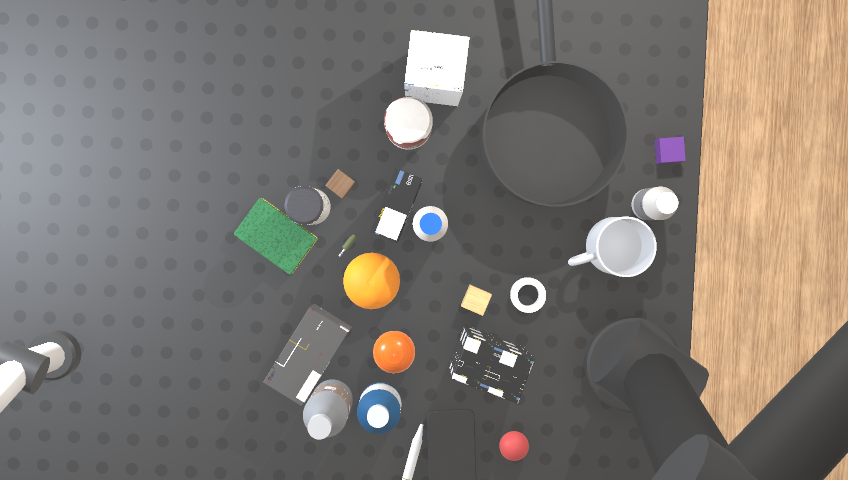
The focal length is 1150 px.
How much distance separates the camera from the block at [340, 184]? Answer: About 1.65 m.
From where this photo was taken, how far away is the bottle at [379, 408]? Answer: About 1.57 m.
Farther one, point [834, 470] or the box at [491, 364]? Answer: Point [834, 470].
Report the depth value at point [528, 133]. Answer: About 1.68 m.
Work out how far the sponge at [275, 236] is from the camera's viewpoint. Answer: About 1.66 m.
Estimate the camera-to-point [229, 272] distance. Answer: About 1.69 m.
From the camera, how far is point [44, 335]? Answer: About 1.65 m.
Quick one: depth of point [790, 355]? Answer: About 2.39 m.
